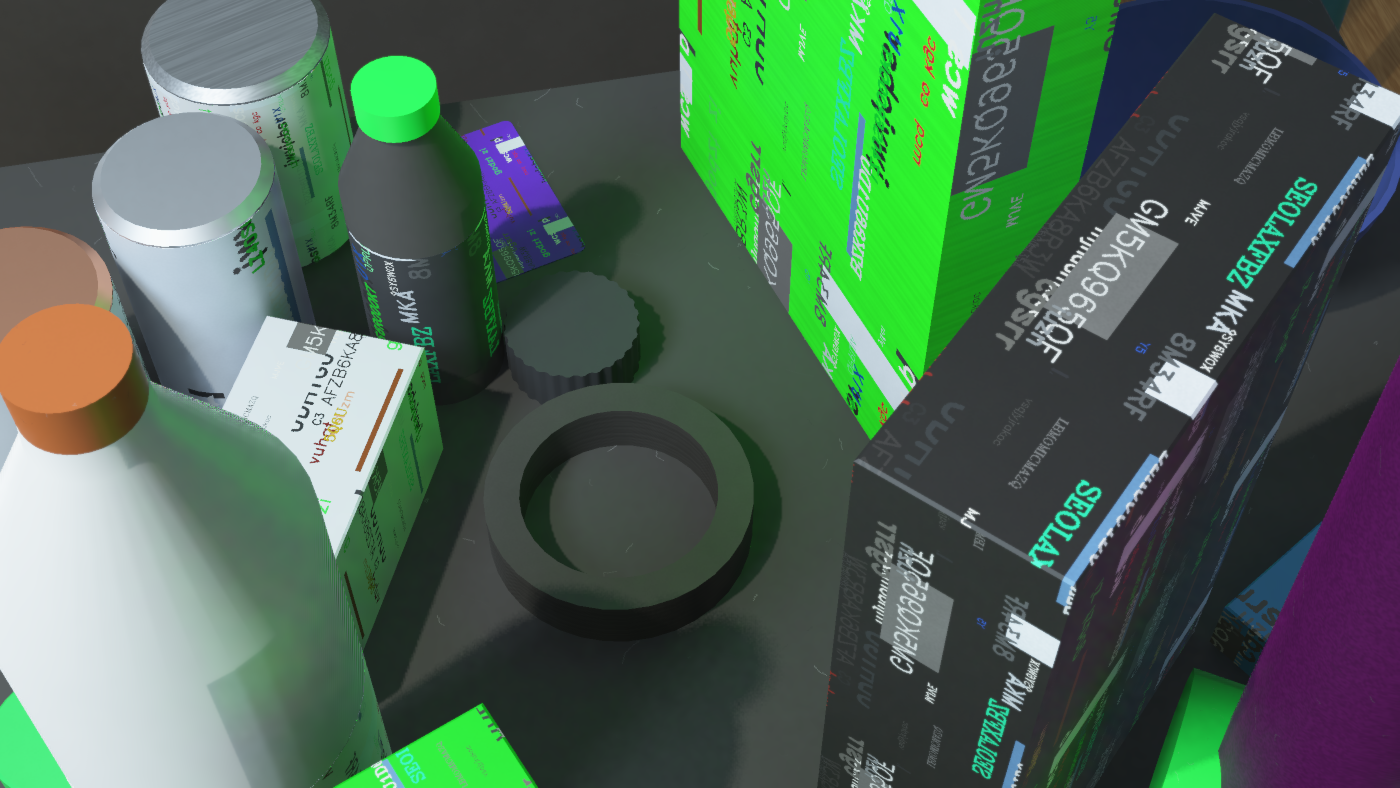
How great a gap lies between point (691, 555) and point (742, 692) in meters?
0.054

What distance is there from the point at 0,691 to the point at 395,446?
17.2cm

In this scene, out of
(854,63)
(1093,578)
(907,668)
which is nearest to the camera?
(1093,578)

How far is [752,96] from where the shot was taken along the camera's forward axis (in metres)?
0.776

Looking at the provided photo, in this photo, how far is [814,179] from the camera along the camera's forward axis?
0.746 metres

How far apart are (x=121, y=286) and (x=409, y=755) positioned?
1.347ft

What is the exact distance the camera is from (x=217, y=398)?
0.775 meters

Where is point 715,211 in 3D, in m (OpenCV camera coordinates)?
(0.007, -0.080, 0.866)

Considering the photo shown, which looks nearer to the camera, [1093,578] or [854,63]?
[1093,578]

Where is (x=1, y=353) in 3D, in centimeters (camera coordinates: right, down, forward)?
(-15.3, -0.9, 43.0)

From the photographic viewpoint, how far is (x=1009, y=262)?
0.684 m

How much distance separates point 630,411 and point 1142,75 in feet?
0.938

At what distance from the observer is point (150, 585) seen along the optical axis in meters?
0.456

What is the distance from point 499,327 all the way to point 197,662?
34.7 centimetres

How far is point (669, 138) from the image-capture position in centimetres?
89.2

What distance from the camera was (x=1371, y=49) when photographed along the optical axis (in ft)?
7.381

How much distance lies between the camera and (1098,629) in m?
0.495

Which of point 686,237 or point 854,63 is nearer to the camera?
point 854,63

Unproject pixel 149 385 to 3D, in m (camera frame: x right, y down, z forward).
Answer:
(-0.125, -0.002, 0.446)

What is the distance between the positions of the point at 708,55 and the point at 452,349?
16.1cm

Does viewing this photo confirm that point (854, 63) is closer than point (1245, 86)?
No

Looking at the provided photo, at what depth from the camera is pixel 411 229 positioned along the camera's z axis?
2.350 ft

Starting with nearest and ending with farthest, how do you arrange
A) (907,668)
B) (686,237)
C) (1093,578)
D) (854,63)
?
(1093,578), (907,668), (854,63), (686,237)
